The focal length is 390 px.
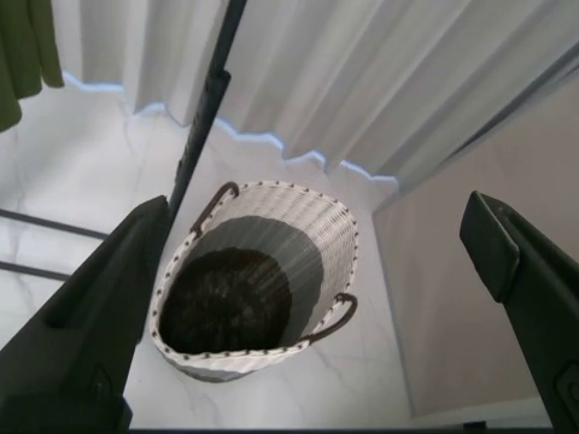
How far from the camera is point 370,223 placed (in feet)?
5.33

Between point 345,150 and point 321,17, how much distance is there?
51.9 cm

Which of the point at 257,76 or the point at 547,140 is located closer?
the point at 547,140

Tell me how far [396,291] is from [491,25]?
0.92 m

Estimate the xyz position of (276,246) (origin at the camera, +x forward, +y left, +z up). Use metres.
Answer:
(1.096, 0.035, -0.083)

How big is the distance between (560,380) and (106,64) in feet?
4.87

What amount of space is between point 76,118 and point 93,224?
15.79 inches

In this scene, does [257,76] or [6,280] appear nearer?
[6,280]

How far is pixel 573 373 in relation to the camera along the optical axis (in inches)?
4.79

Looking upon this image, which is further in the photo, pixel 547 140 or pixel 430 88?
pixel 430 88

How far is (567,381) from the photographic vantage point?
0.12 metres

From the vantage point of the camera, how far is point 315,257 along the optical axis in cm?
105.3

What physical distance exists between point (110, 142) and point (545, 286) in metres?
1.37

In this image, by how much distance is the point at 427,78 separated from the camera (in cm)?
131.6

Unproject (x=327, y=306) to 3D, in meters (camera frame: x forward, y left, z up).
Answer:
(0.845, -0.082, -0.194)

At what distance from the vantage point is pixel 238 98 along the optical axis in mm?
1395

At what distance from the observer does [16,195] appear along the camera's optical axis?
107.9 centimetres

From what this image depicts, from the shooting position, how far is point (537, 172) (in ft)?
3.58

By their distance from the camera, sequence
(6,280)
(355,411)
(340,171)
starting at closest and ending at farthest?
(6,280) < (355,411) < (340,171)

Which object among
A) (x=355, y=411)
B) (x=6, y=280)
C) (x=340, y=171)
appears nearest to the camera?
(x=6, y=280)

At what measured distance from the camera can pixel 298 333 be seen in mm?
932

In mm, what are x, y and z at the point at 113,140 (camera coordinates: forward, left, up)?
(1296, 583, 255)

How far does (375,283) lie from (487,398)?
0.53 metres
